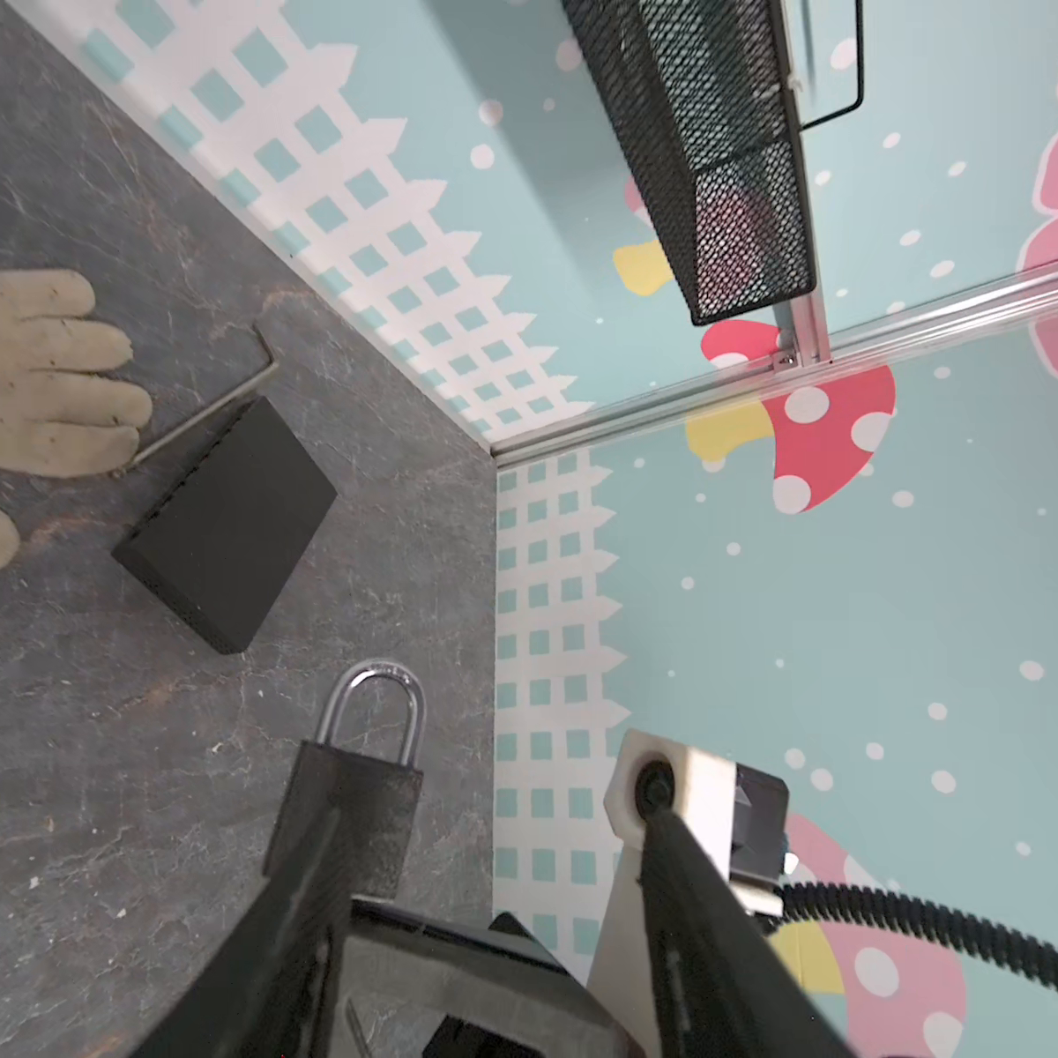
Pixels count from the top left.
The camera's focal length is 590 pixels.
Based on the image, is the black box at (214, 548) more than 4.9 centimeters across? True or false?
true
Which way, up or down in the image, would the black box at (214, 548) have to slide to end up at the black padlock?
down
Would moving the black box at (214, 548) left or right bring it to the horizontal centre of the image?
right
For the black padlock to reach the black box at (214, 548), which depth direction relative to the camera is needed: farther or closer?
farther
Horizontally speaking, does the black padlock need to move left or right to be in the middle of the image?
right
